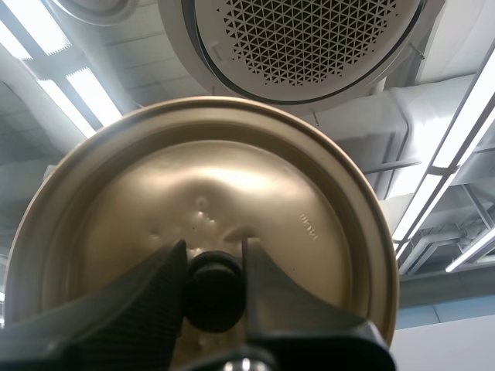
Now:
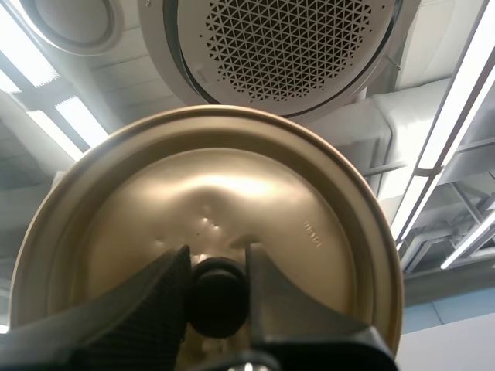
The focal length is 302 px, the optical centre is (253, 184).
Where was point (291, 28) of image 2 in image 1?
[313, 8]
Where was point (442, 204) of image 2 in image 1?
[452, 206]
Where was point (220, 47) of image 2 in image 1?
[237, 23]
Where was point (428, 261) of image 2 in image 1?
[433, 263]
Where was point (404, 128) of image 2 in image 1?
[421, 124]
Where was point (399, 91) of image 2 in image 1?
[419, 85]
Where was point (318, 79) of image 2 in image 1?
[337, 64]
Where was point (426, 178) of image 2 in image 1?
[440, 177]
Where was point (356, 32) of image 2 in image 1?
[381, 16]
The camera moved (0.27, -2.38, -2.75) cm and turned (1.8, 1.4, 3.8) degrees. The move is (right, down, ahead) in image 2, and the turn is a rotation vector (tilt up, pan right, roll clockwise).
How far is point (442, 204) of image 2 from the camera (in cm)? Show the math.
Match in image 1: (452, 206)
Lens distortion: small
With the camera's turn undone = (452, 206) rotated by (-1.8, -1.4, -3.8) degrees = (443, 202)
Shift in y = 202 - 204 = -2 px, too small to triangulate
Depth ≈ 327.6 cm
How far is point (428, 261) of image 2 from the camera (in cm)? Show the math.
Match in image 1: (433, 263)
Lens distortion: small
With the camera's turn undone = (433, 263) rotated by (-1.8, -1.4, -3.8) degrees = (430, 260)
Shift in x = 430 - 428 = 2 px, too small to triangulate
Depth ≈ 449.1 cm
